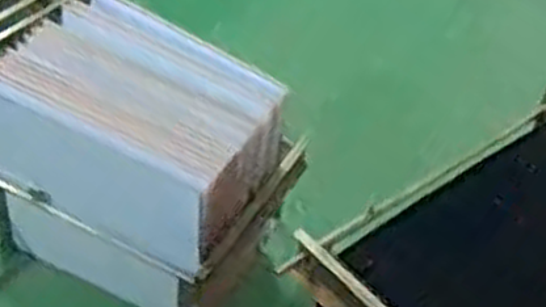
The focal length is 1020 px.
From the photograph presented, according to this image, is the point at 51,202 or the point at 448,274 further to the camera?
the point at 51,202

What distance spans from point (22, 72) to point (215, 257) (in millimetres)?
475

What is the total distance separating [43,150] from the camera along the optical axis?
1761 millimetres

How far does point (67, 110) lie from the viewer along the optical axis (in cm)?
173.3

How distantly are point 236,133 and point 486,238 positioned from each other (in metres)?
0.434

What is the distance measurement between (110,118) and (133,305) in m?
0.362

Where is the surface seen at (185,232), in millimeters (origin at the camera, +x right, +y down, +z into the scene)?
(-147, 134, 1706)

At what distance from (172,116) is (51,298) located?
452mm

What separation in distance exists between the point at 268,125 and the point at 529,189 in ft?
1.418

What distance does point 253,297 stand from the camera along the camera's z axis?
6.094 ft

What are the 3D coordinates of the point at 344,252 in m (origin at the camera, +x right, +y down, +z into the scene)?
(0.105, 0.146, 1.505)

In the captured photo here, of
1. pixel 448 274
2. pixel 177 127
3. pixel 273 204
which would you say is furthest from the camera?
pixel 273 204

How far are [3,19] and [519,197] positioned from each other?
3.815 feet

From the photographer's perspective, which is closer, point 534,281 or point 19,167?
point 534,281

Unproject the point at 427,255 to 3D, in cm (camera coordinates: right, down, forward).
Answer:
(22.6, 15.0, 151.3)

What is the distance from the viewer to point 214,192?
5.522 ft

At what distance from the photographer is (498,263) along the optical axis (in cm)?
151.6

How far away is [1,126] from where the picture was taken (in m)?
1.770

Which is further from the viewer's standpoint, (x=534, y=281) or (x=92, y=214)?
(x=92, y=214)

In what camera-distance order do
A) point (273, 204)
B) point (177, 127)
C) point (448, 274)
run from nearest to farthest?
1. point (448, 274)
2. point (177, 127)
3. point (273, 204)

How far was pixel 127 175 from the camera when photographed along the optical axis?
1.719m

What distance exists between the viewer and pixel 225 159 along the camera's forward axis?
1665 mm

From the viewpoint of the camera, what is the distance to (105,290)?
6.040 feet
